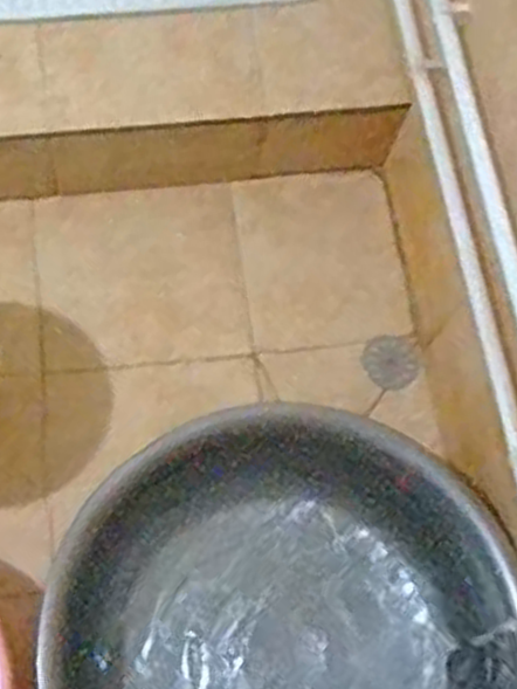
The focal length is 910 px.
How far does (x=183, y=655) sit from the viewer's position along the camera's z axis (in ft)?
3.52

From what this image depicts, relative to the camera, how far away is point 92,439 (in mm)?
1247

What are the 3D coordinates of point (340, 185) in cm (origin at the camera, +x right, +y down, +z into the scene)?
(12.8, -25.1, 145.4)

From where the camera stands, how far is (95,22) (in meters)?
1.29

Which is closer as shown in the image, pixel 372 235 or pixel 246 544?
pixel 246 544

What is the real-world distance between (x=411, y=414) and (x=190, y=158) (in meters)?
0.49

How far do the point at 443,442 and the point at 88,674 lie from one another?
56.7 cm

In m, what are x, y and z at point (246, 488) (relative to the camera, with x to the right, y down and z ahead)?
(-0.017, 0.189, 1.198)

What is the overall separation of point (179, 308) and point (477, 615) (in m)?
0.58

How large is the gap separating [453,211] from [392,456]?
325 mm

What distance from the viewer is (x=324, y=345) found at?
136.0 centimetres

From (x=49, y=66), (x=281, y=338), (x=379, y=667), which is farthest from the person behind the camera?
(x=281, y=338)

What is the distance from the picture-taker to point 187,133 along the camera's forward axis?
4.259ft

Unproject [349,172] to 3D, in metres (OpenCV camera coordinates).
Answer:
(0.143, -0.275, 1.473)

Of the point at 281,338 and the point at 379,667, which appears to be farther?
the point at 281,338

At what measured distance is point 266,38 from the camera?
1332mm

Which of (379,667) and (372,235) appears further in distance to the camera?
(372,235)

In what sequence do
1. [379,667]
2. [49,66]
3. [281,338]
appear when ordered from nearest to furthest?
1. [379,667]
2. [49,66]
3. [281,338]

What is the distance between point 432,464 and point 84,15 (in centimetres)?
79.5

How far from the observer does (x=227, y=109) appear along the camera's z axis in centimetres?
128.2

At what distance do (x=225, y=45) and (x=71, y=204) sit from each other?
32.3 cm

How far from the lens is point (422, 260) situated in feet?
4.52

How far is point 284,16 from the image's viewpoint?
135.1 cm
